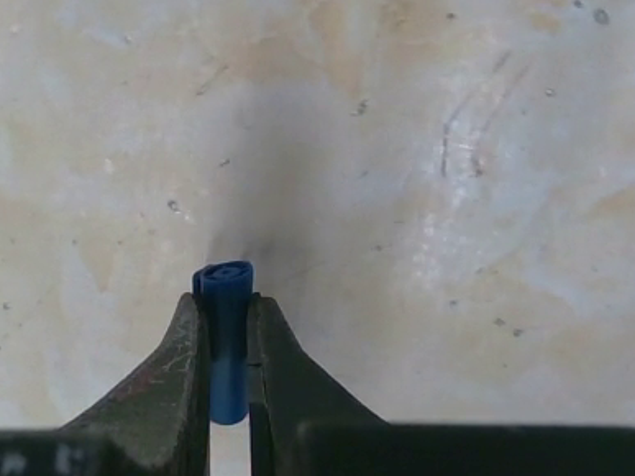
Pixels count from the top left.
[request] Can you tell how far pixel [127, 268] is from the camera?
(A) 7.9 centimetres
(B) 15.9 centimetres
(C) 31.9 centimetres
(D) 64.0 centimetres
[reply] B
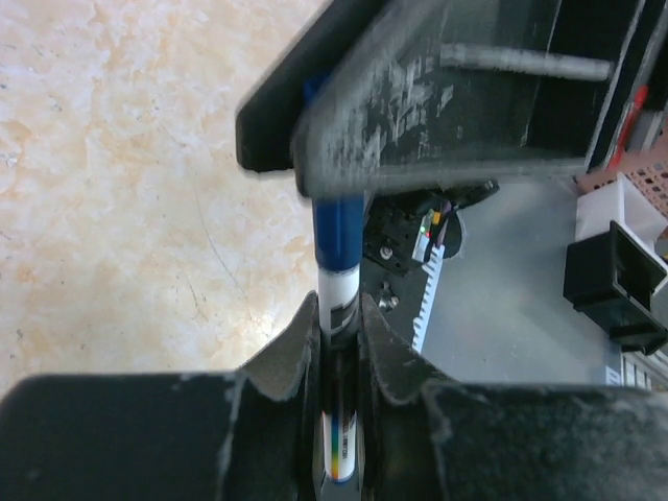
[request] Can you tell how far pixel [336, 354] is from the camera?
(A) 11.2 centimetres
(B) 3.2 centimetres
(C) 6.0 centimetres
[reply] A
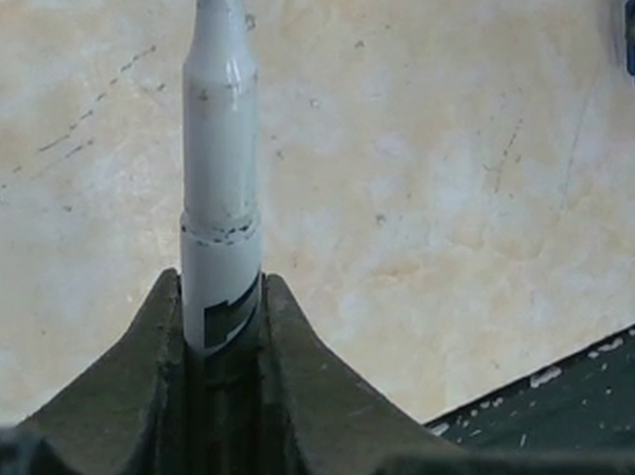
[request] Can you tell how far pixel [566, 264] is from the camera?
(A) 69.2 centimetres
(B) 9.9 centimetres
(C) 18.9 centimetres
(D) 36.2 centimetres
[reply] D
